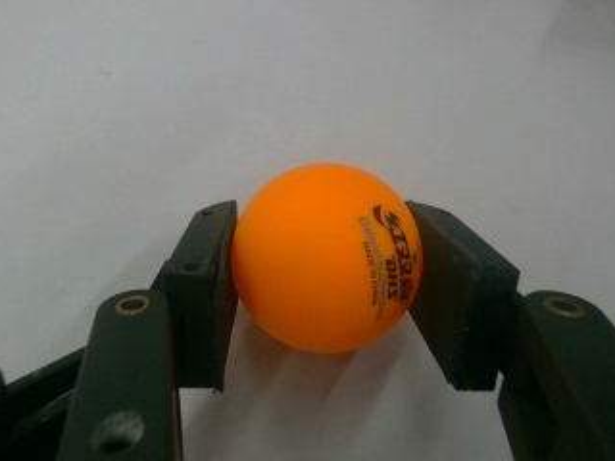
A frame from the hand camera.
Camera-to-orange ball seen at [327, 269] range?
7.1 cm

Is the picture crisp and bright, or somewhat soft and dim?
Somewhat soft and dim

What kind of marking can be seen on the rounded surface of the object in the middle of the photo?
It has dark printed lettering, including the letters DHS, running sideways near its right side.

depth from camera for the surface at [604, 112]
16.5 cm

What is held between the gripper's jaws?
An orange ping-pong ball

